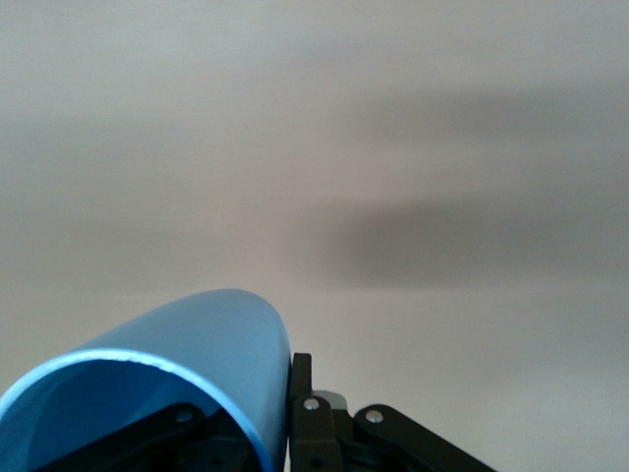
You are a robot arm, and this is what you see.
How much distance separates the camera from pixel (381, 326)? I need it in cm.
Roughly 35.3cm
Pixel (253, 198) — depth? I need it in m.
Roughly 0.306m
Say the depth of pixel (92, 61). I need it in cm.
Roughly 27.0cm
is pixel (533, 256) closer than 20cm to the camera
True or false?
False
